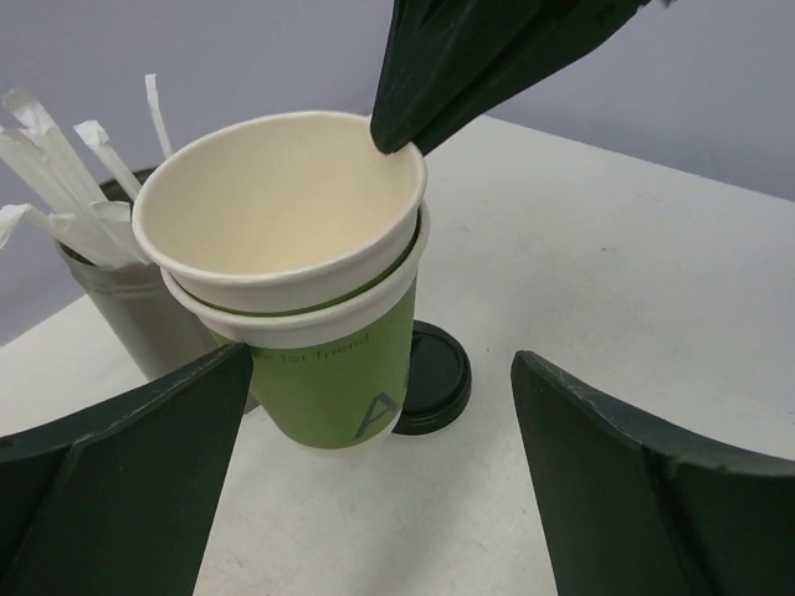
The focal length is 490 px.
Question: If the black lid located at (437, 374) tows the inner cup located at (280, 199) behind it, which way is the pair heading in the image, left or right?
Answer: Right

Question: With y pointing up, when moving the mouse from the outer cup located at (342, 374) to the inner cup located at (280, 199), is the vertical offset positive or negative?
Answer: Positive

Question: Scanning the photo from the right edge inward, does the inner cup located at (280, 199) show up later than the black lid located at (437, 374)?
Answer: Yes

